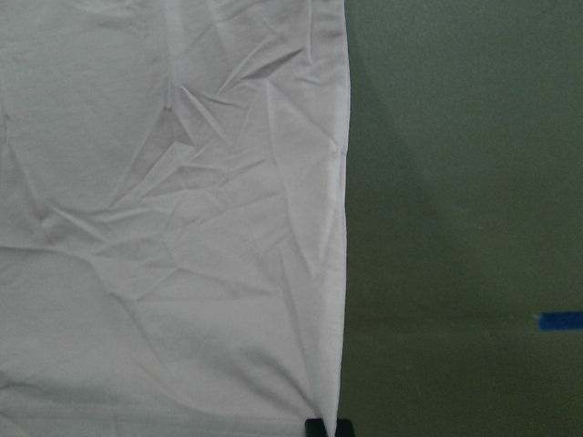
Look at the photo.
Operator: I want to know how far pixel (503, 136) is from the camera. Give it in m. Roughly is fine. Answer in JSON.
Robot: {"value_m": 0.24}
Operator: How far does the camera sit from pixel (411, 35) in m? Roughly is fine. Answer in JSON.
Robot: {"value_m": 0.25}
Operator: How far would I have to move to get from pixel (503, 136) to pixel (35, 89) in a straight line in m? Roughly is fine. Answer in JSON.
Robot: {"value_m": 0.29}
